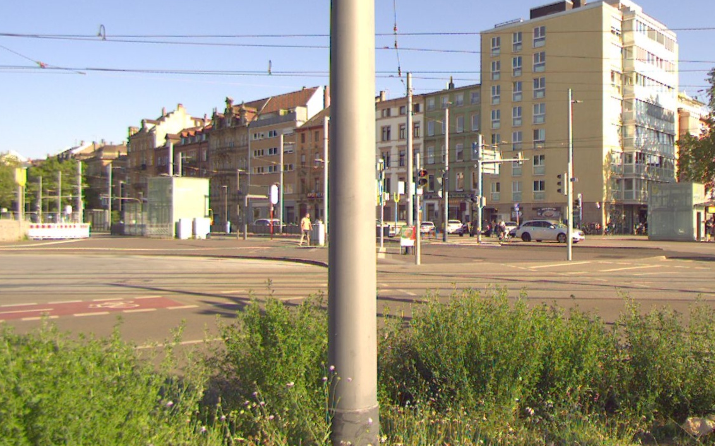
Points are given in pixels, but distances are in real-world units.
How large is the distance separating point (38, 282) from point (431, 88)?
66.2 metres

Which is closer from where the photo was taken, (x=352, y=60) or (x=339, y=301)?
(x=352, y=60)

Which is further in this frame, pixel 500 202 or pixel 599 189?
pixel 500 202

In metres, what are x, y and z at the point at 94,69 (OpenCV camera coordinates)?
(-8.04, -4.58, 20.44)

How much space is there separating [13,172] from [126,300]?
35106 millimetres

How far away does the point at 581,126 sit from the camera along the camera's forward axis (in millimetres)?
61592

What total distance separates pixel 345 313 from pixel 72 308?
438 cm

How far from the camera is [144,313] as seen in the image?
10098mm

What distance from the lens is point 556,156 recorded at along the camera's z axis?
63791 millimetres

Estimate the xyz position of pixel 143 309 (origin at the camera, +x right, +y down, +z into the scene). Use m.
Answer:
(-3.32, 1.30, 10.37)

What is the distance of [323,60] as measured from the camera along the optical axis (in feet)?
11.7

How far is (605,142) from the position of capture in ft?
200

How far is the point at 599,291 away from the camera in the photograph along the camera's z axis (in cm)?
1190

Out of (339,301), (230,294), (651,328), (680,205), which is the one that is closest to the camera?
(651,328)

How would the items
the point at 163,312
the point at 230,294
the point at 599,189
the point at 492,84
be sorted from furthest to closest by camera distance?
the point at 492,84 → the point at 599,189 → the point at 230,294 → the point at 163,312

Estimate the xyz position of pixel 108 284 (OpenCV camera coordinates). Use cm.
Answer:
(-536, 127, 1448)

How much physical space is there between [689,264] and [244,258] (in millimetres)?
14763

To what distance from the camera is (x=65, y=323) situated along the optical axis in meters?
9.33

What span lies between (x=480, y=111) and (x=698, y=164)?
25077 mm

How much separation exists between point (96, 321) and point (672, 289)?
10.4 meters

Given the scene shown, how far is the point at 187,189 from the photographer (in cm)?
4593

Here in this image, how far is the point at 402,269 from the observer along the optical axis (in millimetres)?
17492

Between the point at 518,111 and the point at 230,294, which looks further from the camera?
the point at 518,111
